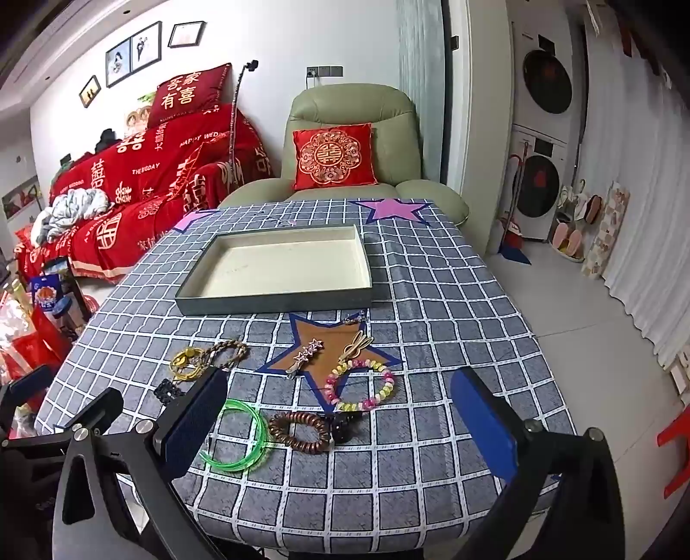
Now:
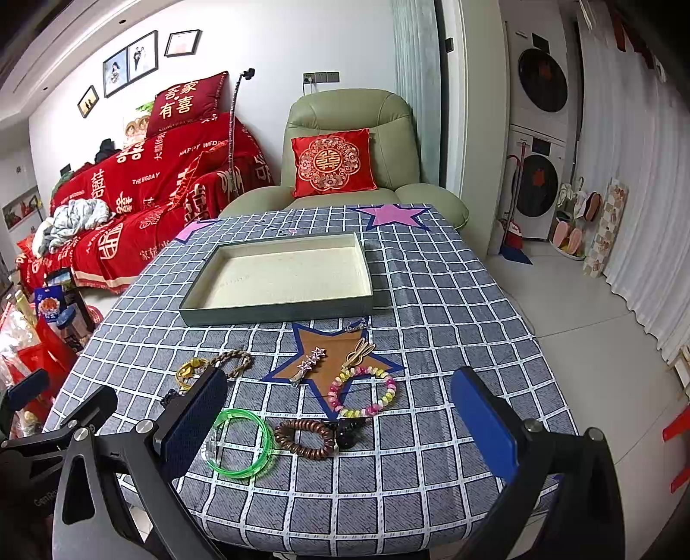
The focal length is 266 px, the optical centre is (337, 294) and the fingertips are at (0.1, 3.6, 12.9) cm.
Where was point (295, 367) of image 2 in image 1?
[291, 358]
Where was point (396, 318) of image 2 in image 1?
[394, 311]
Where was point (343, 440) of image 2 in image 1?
[339, 434]
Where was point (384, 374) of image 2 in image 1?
[382, 368]
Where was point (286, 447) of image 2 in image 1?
[280, 440]
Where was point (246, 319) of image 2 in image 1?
[243, 309]
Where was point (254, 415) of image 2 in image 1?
[248, 406]
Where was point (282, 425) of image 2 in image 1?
[276, 417]
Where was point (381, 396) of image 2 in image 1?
[379, 390]
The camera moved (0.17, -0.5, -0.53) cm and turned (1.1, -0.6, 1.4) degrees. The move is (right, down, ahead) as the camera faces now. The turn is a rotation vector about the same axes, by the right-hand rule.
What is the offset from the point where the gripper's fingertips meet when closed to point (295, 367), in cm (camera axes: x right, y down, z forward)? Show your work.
Match in image 1: (291, 358)
Lens distortion: small
With the camera's turn undone = (291, 358) rotated by (-1.1, 0.6, -1.4) degrees = (295, 364)
Parallax in y = 364 - 367 = -3 px, too small to triangulate
Depth by eye ≈ 30.7 cm
Right of the camera ≈ -5.1 cm
Down from the camera ≈ 8.7 cm
From the fingertips = (right, down, depth) - fingertips = (-5.1, 8.7, 30.7) - (0.1, 3.6, 12.9) = (-5.2, 5.1, 17.8) cm
Between the fingers? no
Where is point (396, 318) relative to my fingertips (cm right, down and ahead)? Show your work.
Match in image 1: (394, 311)
Lens distortion: small
With the camera's turn undone = (394, 311) rotated by (-1.1, 0.6, -1.4) degrees = (397, 315)
Parallax in y = 315 - 318 = -3 px, too small to triangulate
Depth by eye ≈ 36.4 cm
Right of the camera = (x - centre x) · depth / focal length = (396 - 337) · 36.4 / 266 = 8.1 cm
Down from the camera = (y - centre y) · depth / focal length = (318 - 294) · 36.4 / 266 = 3.3 cm
From the fingertips = (right, down, depth) - fingertips = (8.1, 3.3, 36.4) - (0.1, 3.6, 12.9) = (8.0, -0.3, 23.5) cm
Between the fingers? no
